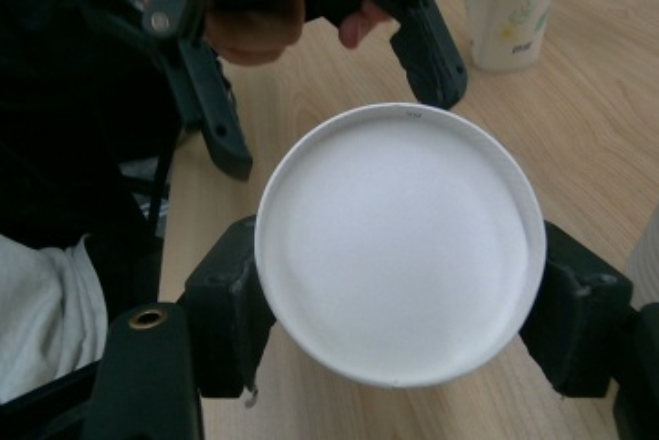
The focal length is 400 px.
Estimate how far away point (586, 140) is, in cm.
25.7
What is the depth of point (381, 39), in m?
0.404
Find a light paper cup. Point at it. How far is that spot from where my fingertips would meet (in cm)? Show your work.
Where the fingertips would meet: pixel (387, 242), depth ≈ 11.2 cm
Light paper cup: pixel (401, 233), depth ≈ 7.7 cm
Ahead = object depth - fingertip depth = 7.7 - 11.2 = -3.5 cm
Right of the fingertips ≈ 0.0 cm
Down from the fingertips ≈ -0.4 cm
Distance = sqrt(ahead^2 + right^2 + down^2) = sqrt((-3.5)^2 + 0.0^2 + (-0.4)^2) = 3.5 cm
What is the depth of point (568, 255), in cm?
7.6
